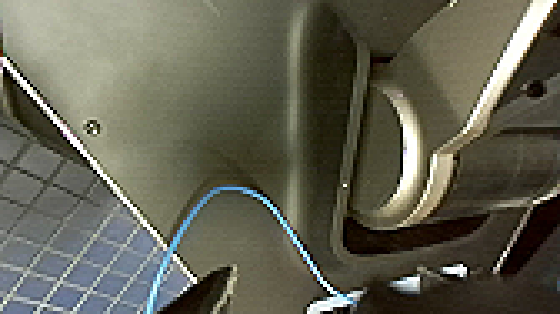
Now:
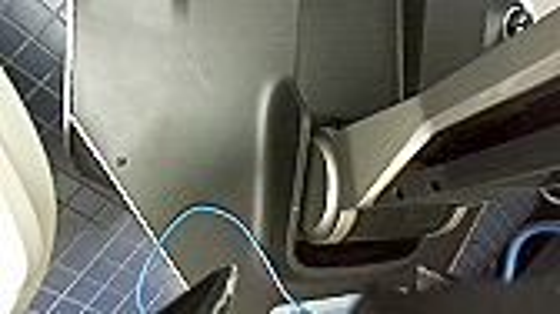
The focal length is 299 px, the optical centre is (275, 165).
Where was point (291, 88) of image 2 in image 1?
[335, 11]
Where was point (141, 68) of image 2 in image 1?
out of view
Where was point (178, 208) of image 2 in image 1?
[184, 191]
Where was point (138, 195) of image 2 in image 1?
[124, 176]
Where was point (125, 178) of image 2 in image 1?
[101, 153]
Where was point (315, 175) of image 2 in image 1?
[377, 135]
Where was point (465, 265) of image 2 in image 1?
hidden
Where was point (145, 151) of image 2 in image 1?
[127, 111]
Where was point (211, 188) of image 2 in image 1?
[228, 160]
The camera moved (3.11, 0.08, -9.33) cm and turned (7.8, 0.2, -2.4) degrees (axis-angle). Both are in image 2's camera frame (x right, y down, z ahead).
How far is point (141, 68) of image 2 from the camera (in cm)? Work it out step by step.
In image 1: out of view, so can't triangulate
Depth: about 28.3 cm
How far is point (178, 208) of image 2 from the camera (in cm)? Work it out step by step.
In image 1: (184, 191)
Lens distortion: small
Without the rotation = (184, 191) rotated by (-7.8, -0.2, 2.4) degrees = (179, 229)
Parallax in y = 229 - 208 = 21 px
Pixels from centre = 229 - 165 = 64 px
Depth = (focal length * move down - pixels from centre * move ahead) / parallax = (299 * 0.08 - 64 * (-9.33)) / 21 = (23.92 - (-597.12)) / 21 = 621.04 / 21 = 29.6 cm
